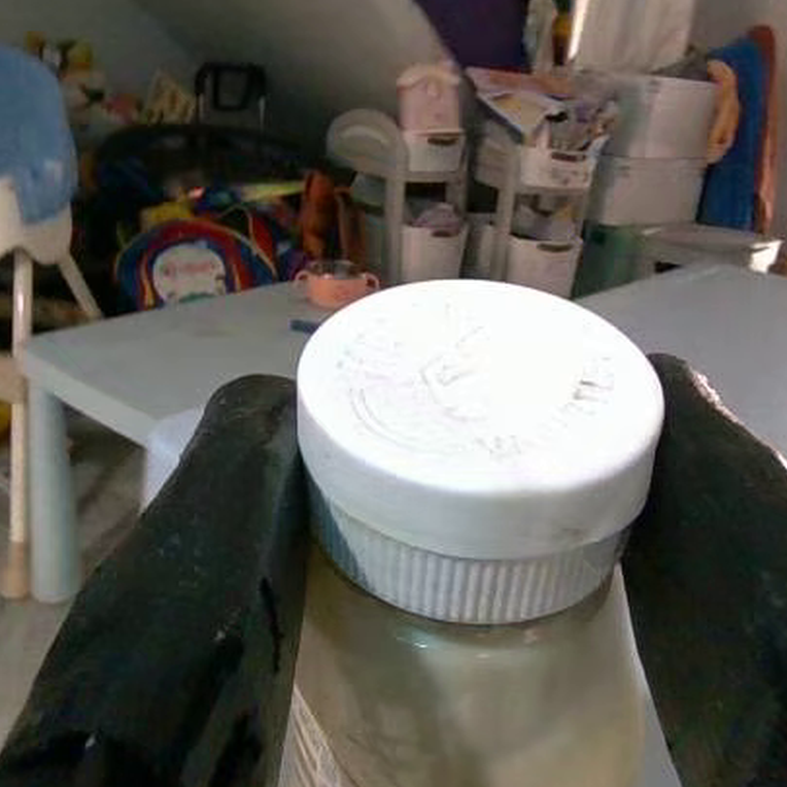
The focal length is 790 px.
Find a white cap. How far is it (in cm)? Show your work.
Pixel: (480, 420)
Endpoints: (302, 451), (653, 451)
Size in pixels = 653 - 302 = 351 px
True size ~ 3.2 cm
Depth = focal length * true size / size in pixels = 790 * 3.2 / 351 = 7.2 cm
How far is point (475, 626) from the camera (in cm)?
7.4
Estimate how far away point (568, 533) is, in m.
0.07
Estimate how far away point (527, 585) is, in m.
0.07
